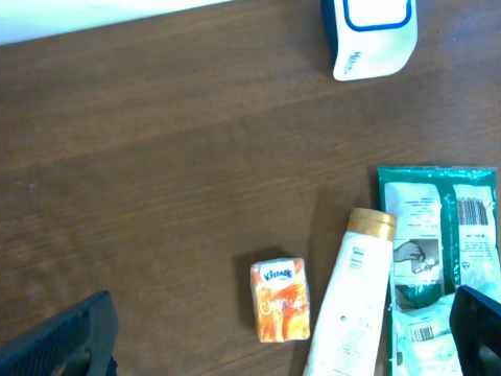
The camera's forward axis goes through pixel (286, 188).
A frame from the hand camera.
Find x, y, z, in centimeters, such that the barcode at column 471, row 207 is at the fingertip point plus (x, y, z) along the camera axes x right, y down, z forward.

(20.8, -1.3, 28.2)

